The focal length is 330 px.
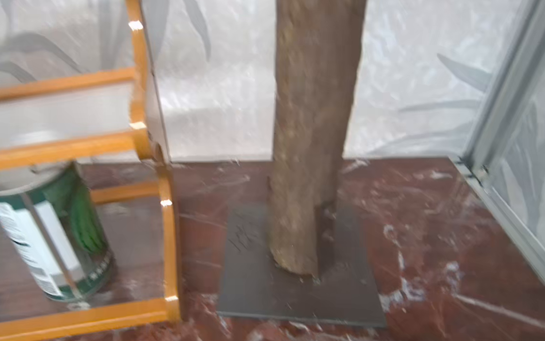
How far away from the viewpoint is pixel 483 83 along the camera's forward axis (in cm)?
49.2

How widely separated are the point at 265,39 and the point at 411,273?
0.31 metres

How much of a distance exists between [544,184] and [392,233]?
0.648 ft

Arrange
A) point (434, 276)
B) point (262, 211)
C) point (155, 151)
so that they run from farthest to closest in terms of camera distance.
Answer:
point (262, 211)
point (434, 276)
point (155, 151)

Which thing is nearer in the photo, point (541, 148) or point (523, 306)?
point (523, 306)

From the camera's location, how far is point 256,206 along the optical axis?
399 mm

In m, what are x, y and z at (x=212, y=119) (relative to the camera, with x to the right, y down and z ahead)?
(-0.095, -0.071, 0.495)

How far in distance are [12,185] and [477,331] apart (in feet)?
1.23

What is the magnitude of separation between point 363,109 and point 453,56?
112 mm

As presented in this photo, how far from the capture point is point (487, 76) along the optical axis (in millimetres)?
488

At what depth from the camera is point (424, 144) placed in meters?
0.53

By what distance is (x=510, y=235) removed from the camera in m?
0.39

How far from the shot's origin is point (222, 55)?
0.45 m

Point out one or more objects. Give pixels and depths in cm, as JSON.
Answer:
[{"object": "tall can", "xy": [53, 234], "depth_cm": 22.6}, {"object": "dark base plate", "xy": [300, 293], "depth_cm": 30.6}]

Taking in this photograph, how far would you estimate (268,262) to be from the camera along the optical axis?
0.33 meters

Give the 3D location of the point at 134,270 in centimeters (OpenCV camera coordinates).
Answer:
(-14.5, 9.8, 31.3)

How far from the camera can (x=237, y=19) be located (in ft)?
1.41

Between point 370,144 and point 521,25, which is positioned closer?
point 521,25
